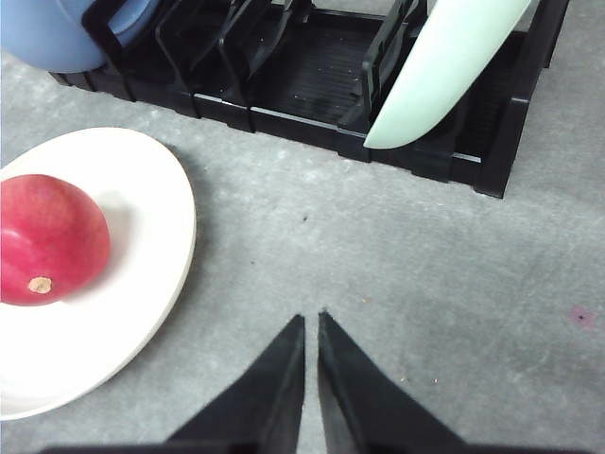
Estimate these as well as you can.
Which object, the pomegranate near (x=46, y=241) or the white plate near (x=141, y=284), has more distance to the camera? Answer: white plate
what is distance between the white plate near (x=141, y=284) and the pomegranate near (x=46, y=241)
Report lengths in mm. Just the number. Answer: 62
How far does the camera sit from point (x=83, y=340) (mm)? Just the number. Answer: 266
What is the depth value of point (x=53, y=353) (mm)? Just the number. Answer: 266
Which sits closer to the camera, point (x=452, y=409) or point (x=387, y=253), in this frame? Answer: point (x=452, y=409)
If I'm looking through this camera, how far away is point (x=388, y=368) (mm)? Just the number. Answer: 218
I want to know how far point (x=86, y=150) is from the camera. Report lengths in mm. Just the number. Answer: 327
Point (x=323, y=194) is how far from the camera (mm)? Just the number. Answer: 275
